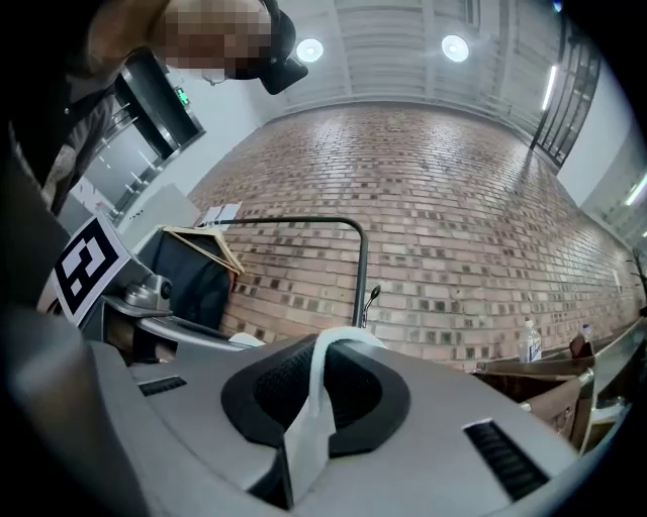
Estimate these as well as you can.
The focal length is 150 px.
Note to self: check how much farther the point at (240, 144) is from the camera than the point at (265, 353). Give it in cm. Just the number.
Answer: 224.2
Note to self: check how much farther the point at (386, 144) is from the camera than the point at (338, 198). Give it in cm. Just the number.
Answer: 27.5
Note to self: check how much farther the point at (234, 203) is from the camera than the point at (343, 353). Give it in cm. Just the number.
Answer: 108.8
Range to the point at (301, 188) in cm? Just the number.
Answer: 104.8
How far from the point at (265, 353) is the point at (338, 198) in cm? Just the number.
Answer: 94.3
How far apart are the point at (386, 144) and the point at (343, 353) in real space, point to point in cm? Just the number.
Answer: 166.4
